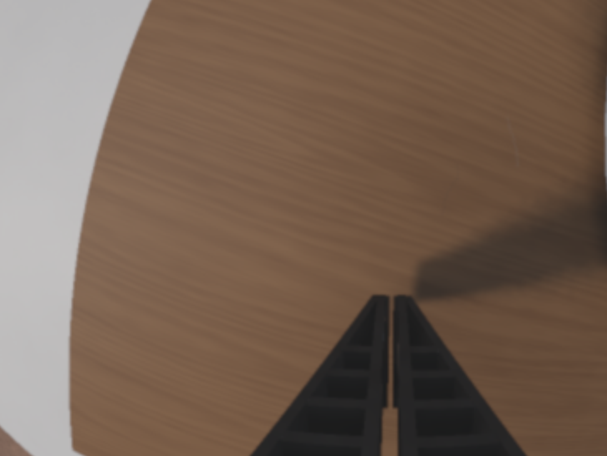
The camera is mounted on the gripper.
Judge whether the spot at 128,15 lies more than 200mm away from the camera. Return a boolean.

False

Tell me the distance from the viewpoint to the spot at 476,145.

About 104mm from the camera.

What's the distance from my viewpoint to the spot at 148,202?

The spot at 148,202 sits about 112mm away.

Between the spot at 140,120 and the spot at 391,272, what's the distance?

Just about 83mm.

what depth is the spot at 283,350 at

Somewhere near 119mm.

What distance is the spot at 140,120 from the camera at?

Its depth is about 107mm.

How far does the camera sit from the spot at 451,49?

It's about 99mm away.

